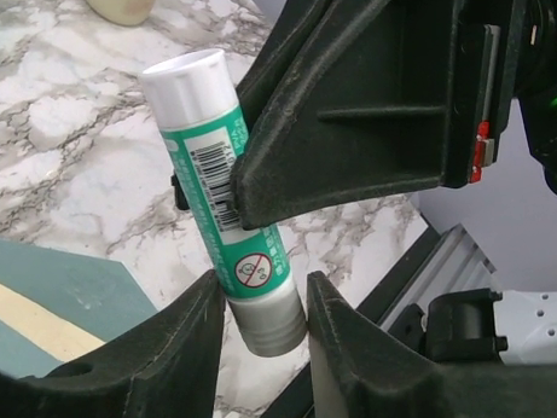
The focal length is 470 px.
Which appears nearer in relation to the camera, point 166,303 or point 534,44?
point 534,44

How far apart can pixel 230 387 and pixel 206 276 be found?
309mm

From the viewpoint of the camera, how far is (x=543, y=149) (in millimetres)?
220

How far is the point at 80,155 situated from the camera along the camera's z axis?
1.445 feet

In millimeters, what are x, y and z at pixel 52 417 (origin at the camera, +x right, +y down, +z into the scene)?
(-21, 20, 44)

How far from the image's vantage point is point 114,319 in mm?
377

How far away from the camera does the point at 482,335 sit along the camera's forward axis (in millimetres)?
405

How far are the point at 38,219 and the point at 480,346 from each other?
0.386 m

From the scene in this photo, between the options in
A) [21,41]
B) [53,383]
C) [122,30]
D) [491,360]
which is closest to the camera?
[53,383]

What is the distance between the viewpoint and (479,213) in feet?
2.327

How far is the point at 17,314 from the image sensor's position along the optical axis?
34.6 cm

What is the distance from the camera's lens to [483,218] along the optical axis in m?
0.708

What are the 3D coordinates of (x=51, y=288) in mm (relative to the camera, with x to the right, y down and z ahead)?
(-176, 61, 365)

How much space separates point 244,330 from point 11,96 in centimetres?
40.3

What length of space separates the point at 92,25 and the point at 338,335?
536mm

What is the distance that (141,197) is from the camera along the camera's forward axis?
45.5 cm

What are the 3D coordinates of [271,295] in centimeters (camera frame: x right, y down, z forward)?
(-0.2, 2.2, 12.2)

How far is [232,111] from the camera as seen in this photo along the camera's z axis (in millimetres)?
104

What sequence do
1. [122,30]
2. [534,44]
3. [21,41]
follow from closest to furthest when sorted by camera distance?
[534,44]
[21,41]
[122,30]

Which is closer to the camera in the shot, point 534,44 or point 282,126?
point 282,126

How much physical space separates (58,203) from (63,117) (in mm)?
93

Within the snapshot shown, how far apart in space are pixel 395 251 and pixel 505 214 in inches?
7.56
